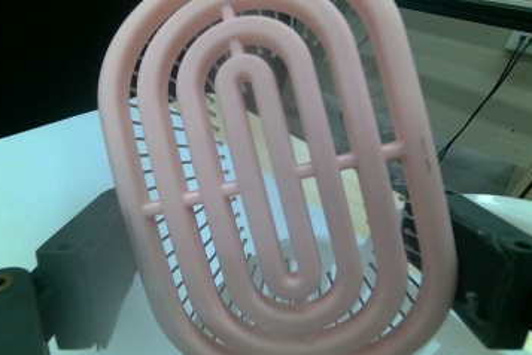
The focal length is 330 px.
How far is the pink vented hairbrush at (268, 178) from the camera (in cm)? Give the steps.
True span ≈ 7.2 cm
Opposite edges: (115, 178), (440, 178)
Span in the image = 440 − 115 = 325 px
Distance from the camera = focal length × true span ÷ span in the image = 330 × 7.2 ÷ 325 = 7.3 cm
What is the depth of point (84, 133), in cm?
35.5
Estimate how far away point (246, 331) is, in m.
0.074
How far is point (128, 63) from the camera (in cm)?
7.3
